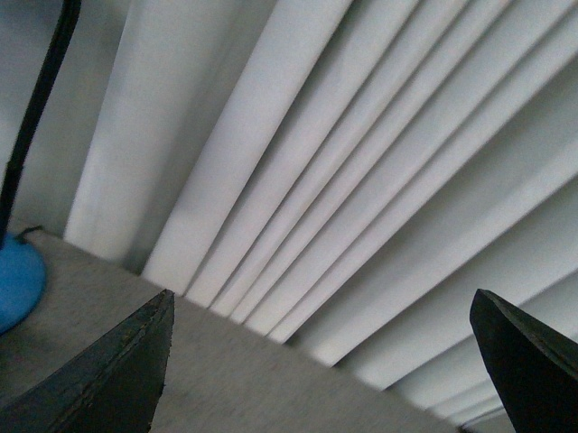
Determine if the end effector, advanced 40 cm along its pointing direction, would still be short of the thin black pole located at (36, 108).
Nope.
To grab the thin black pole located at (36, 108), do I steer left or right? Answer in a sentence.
The answer is left.
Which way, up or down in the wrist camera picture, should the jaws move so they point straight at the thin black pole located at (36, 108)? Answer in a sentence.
Shift up, then it points at the thin black pole located at (36, 108).
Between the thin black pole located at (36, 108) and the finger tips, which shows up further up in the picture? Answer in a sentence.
In the picture, the thin black pole located at (36, 108) appears further up.
